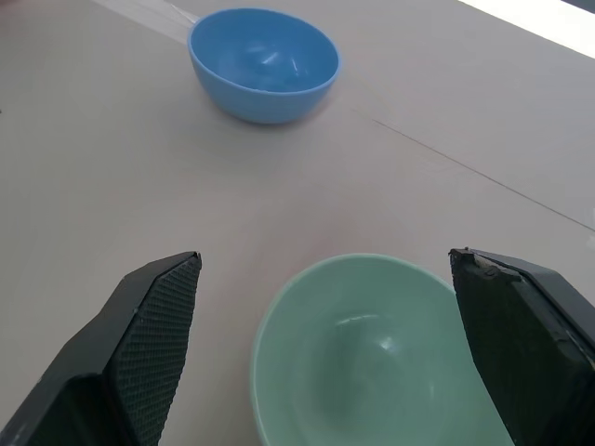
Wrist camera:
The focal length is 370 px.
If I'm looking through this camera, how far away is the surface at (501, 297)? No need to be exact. Looking through the camera, the surface at (501, 297) is about 8 centimeters away.
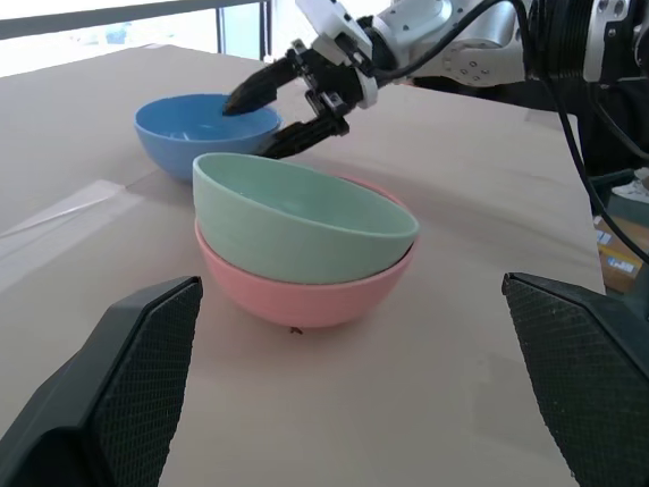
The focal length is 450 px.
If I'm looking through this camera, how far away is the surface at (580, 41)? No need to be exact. Looking through the camera, the surface at (580, 41) is about 31 centimeters away.
